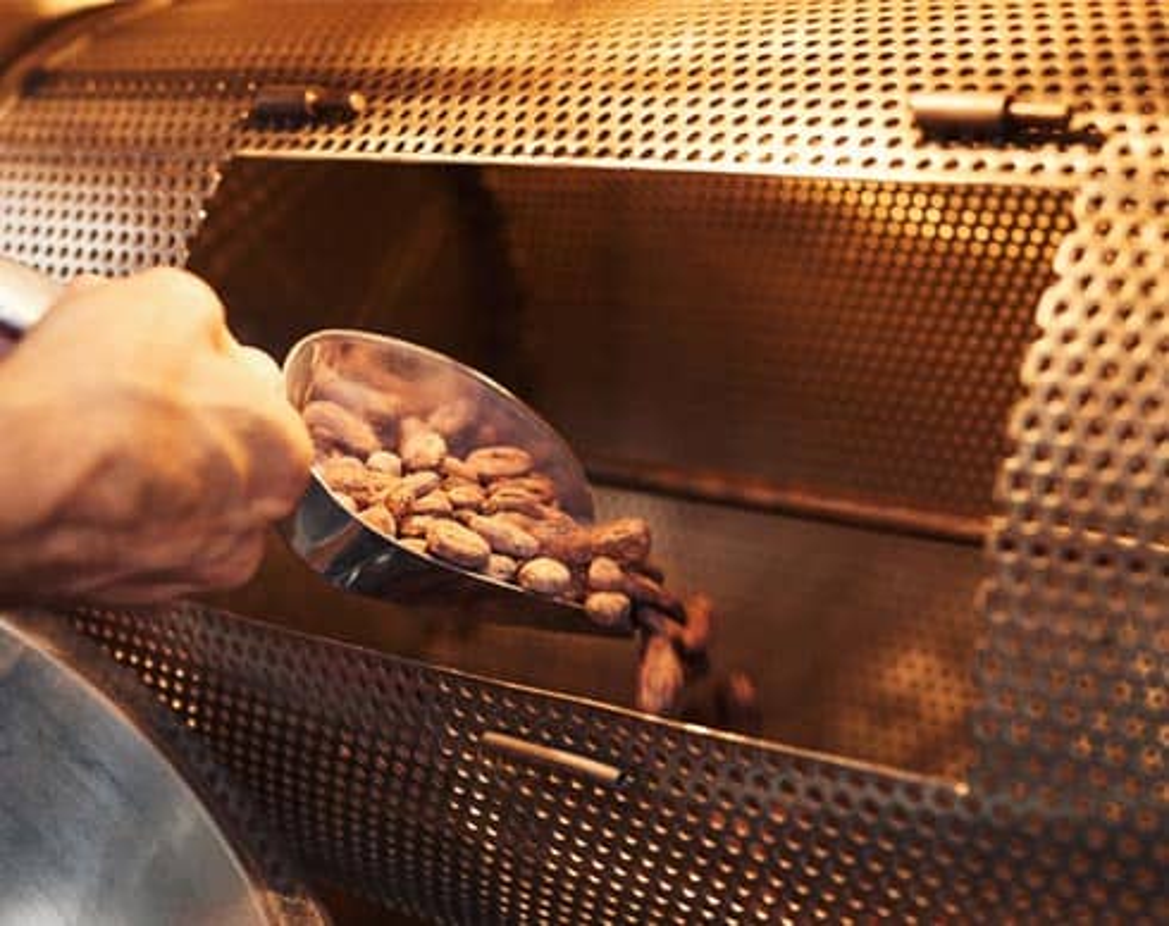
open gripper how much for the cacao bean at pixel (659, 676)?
about 14 mm
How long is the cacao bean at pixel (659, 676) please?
about 24 mm
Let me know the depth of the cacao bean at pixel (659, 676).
about 690 mm
